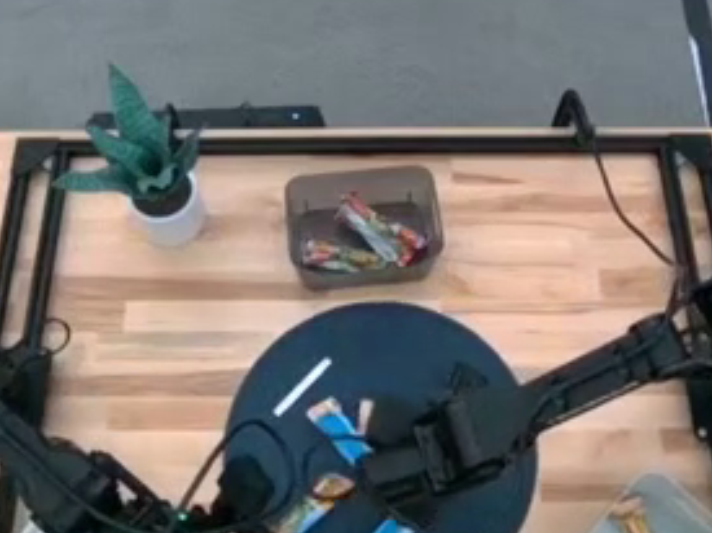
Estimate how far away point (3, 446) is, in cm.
67.3
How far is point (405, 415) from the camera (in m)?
0.876
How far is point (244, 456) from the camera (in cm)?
82.4
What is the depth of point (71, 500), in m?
0.690
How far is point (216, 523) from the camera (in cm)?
81.0
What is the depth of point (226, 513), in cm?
81.3
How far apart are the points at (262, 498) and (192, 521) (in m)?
0.070
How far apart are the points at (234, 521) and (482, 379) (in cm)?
30.9
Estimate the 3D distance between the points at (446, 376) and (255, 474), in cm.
24.1
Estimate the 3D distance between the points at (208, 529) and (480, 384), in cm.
32.9
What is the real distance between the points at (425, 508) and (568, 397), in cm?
26.9
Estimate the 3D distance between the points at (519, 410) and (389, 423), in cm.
19.3
